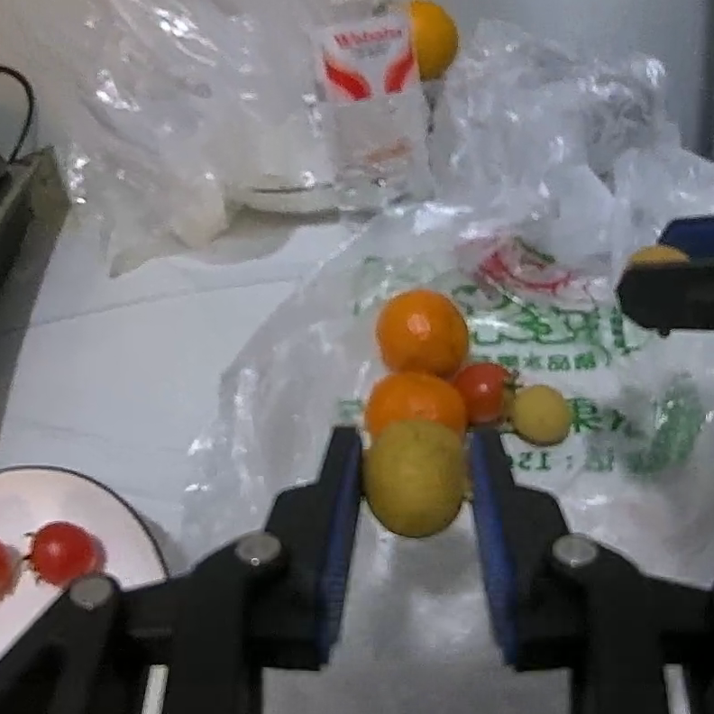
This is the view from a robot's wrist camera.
[request] Grasp planning: width of the smaller yellow fruit at (538,411) (millimeters)? No need to be exact.
[reply] 26mm.
[request] Which is nearer to us in this shot, the small yellow fruit at (417,460) or the smaller yellow fruit at (538,411)?
A: the smaller yellow fruit
B: the small yellow fruit
[reply] B
[request] I want to know how far the red tomato at (62,550) is from the camera.
A: 262mm
B: 163mm
C: 421mm
D: 102mm
[reply] B
[request] Not the pixel distance, the real one: how far is the red tomato at (62,550) from the small yellow fruit at (417,460)?
A: 336mm
B: 154mm
[reply] B
